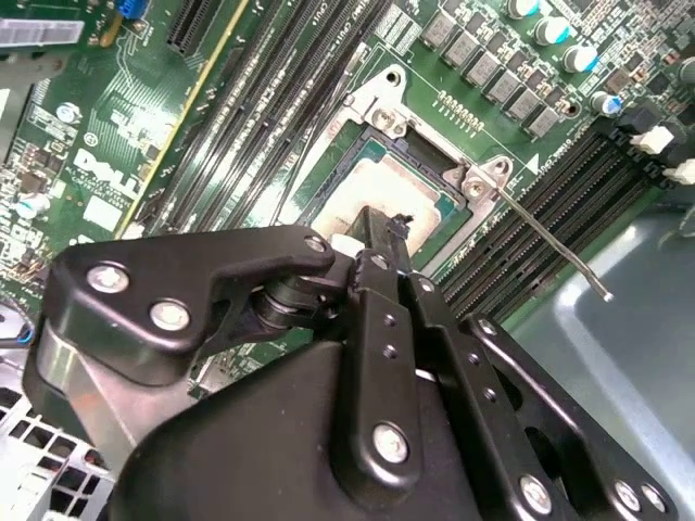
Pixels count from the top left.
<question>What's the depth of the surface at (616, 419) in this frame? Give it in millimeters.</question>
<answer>147 millimeters</answer>
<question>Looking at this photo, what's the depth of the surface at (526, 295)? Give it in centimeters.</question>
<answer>19.9 centimeters</answer>
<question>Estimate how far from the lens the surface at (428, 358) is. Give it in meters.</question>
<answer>0.103 meters</answer>
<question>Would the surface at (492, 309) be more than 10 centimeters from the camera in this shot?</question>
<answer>Yes</answer>
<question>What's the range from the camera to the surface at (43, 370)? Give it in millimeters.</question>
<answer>70 millimeters</answer>
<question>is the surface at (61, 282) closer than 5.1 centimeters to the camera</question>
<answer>No</answer>
